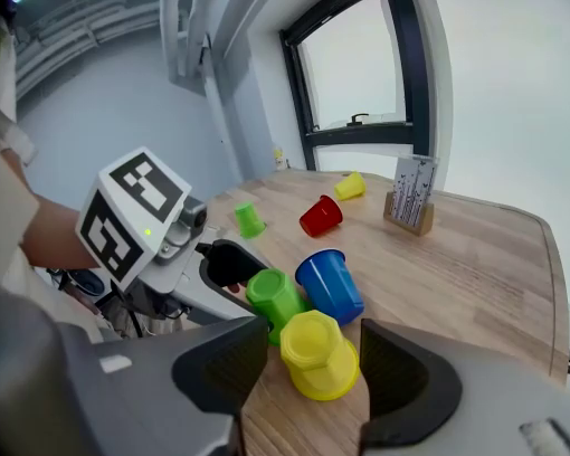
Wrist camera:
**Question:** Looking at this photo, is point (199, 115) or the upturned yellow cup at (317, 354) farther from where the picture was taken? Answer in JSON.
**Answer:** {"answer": "point (199, 115)"}

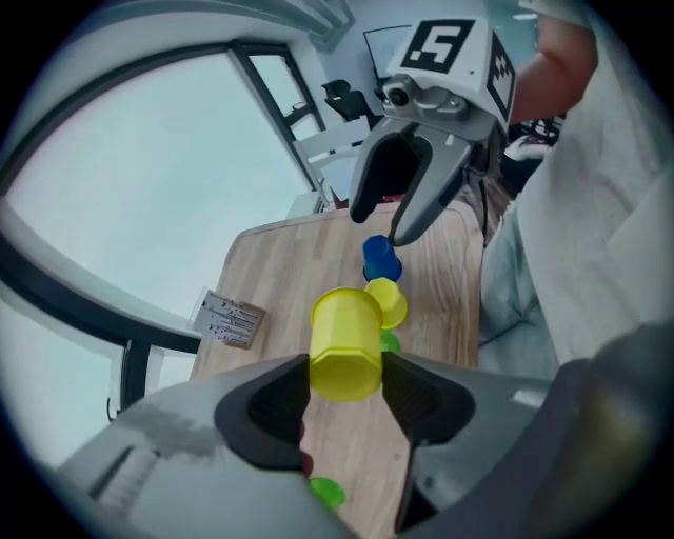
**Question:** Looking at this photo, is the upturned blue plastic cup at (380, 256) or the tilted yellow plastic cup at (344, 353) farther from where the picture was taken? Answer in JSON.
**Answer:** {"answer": "upturned blue plastic cup"}

